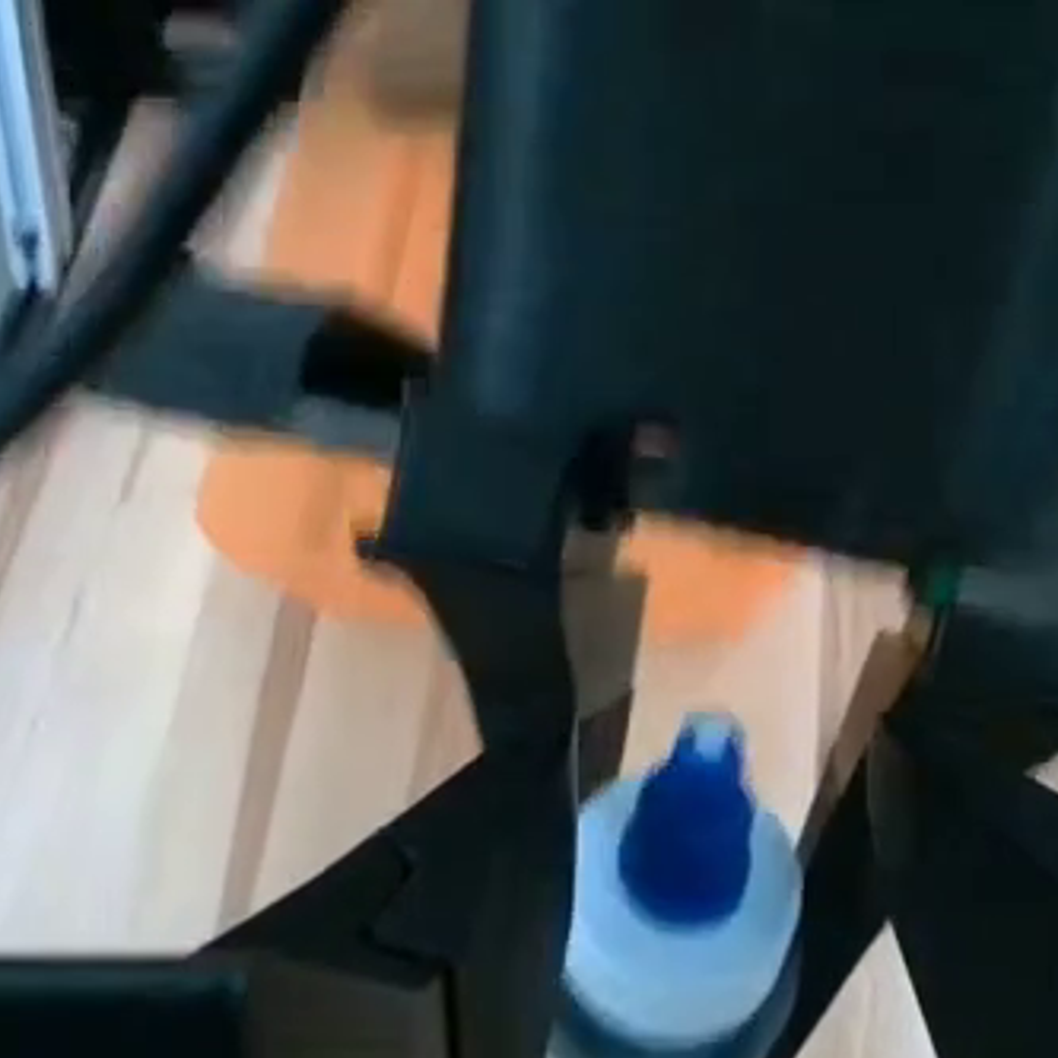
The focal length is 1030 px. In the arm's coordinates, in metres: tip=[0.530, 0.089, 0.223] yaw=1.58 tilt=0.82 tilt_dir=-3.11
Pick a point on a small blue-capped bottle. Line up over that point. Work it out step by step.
Small blue-capped bottle: at (681, 970)
Going straight down, the gripper lands at: (730, 749)
Error right in the image ≈ -0.005 m
Error up in the image ≈ -0.021 m
Image right, in the arm's axes = (cos(yaw), sin(yaw)) = (cos(1.58), sin(1.58)) = (-0.009, 1.000)
Image up, in the arm's axes = (-sin(yaw), cos(yaw)) = (-1.000, -0.009)
Move = error right × image right + error up × image up = -0.005 × (-0.009, 1.000) + (-0.021) × (-1.000, -0.009) = (0.021, -0.005) m
Target = tip + move = (0.530, 0.089) + (0.021, -0.005) = (0.551, 0.084) m
Distance to move = √(0.021² + (-0.005)²) = 0.022 m
Lined up before the move (within 0.02 m)? 0.022 ≥ 0.02, so no
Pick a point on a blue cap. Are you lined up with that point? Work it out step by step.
Blue cap: at (697, 808)
Going straight down, the gripper lands at: (730, 749)
Error right in the image ≈ -0.004 m
Error up in the image ≈ -0.007 m
Image right, in the arm's axes = (cos(yaw), sin(yaw)) = (cos(1.58), sin(1.58)) = (-0.009, 1.000)
Image up, in the arm's axes = (-sin(yaw), cos(yaw)) = (-1.000, -0.009)
Move = error right × image right + error up × image up = -0.004 × (-0.009, 1.000) + (-0.007) × (-1.000, -0.009) = (0.007, -0.004) m
Target = tip + move = (0.530, 0.089) + (0.007, -0.004) = (0.537, 0.085) m
Distance to move = √(0.007² + (-0.004)²) = 0.008 m
Lined up (within 0.02 m)? 0.008 < 0.02, so yes
